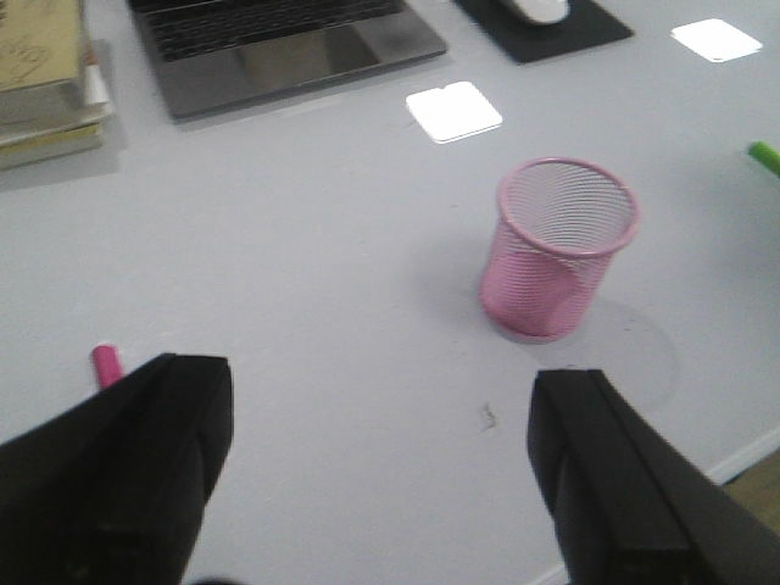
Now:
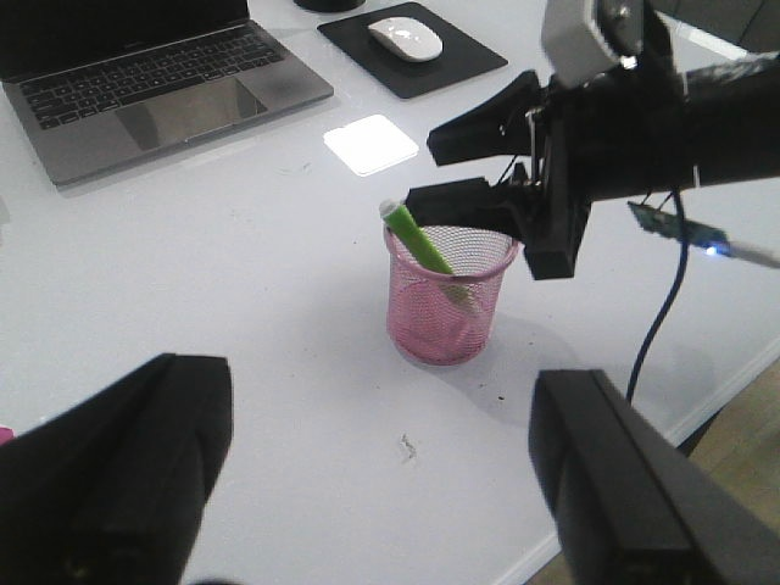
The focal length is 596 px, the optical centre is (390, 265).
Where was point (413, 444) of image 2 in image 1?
[495, 414]
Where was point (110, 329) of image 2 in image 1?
[214, 260]
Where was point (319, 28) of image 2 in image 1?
out of view
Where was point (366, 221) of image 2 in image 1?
[468, 185]
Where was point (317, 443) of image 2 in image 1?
[400, 396]
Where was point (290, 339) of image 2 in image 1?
[382, 293]
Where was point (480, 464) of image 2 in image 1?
hidden
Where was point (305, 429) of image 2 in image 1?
[389, 382]
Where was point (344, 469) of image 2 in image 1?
[424, 426]
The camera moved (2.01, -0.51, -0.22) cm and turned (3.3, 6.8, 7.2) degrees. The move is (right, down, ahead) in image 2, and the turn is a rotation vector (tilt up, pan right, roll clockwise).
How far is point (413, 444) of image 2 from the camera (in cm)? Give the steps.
In image 1: (495, 414)
Lens distortion: small
Corrected for the turn = (495, 414) rotated by (-3.3, -6.8, -7.2) degrees = (444, 438)
Disparity in x = 444 - 413 = 31 px
Pixels from centre = 444 - 390 = 54 px
Depth = (focal length · move right - pixels from centre · move ahead) / disparity = (596 · 2.01 - 54 · (-0.22)) / 31 = (1197.96 - (-11.88)) / 31 = 1209.84 / 31 = 39.0 cm
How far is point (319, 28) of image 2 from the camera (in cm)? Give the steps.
In image 1: out of view, so can't triangulate
Depth by eye ≈ 78.5 cm
